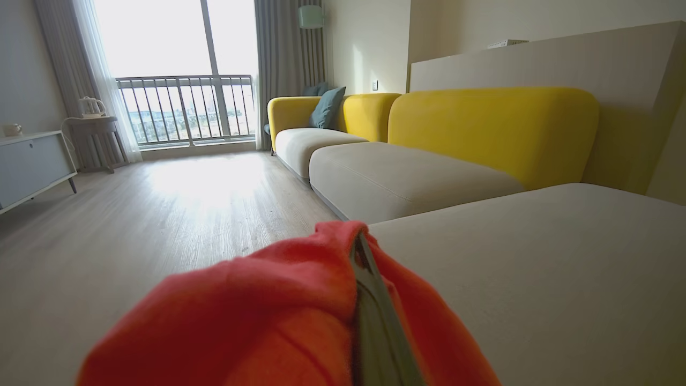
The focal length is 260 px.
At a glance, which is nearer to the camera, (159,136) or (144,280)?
(144,280)

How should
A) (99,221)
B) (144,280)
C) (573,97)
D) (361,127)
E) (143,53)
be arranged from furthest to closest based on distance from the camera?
(143,53) > (361,127) > (99,221) > (144,280) > (573,97)

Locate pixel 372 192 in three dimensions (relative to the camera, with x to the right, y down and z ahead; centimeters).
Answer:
(11.1, 0.2, 98.4)

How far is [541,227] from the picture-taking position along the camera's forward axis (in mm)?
539

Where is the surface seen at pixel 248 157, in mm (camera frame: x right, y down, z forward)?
(-1102, -404, 3136)

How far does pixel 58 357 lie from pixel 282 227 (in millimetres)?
908

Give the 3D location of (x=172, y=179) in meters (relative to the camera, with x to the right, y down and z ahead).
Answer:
(-1.542, -0.117, 2.401)

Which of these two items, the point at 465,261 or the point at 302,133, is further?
the point at 302,133

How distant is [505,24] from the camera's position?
1.68 meters

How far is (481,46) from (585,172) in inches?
48.93

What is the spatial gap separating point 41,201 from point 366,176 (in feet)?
8.54

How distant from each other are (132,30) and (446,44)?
3.46m

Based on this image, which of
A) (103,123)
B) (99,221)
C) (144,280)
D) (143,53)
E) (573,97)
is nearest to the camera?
(573,97)

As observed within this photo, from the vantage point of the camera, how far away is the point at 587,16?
1.25 metres

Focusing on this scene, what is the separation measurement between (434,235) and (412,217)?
0.324 ft

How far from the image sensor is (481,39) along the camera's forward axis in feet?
6.04

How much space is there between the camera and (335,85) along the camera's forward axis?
3.43 m

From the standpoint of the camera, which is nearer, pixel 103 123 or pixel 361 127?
pixel 361 127

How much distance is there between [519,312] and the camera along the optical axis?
0.33 meters

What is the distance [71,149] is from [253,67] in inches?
85.57

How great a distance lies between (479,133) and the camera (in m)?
1.16

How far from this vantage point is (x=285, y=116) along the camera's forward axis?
9.381ft

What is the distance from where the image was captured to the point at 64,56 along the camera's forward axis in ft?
8.30
